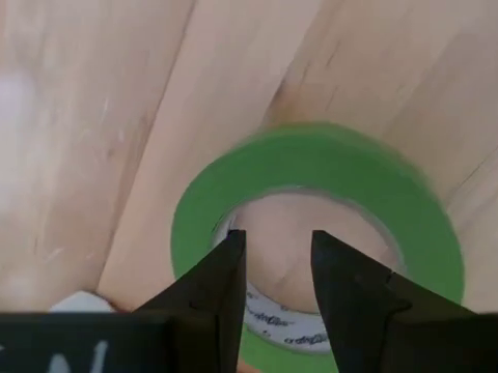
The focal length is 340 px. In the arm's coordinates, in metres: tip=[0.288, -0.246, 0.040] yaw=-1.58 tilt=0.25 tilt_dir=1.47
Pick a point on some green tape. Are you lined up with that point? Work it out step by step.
Green tape: pixel (331, 170)
Going straight down, the gripper lands at: (299, 196)
Offset right in the picture ≈ 0.014 m
Offset up in the picture ≈ 0.022 m
Picture right, in the arm's axes = (cos(yaw), sin(yaw)) = (cos(-1.58), sin(-1.58)) = (-0.009, -1.000)
Picture up, in the arm's axes = (-sin(yaw), cos(yaw)) = (1.000, -0.009)
Move = offset right · picture right + offset up · picture up = 0.014 · (-0.009, -1.000) + 0.022 · (1.000, -0.009) = (0.022, -0.014) m
Target = tip + move = (0.288, -0.246) + (0.022, -0.014) = (0.310, -0.260) m
Distance to move = √(0.022² + (-0.014)²) = 0.026 m
Lined up (within 0.02 m)? 0.026 ≥ 0.02, so no
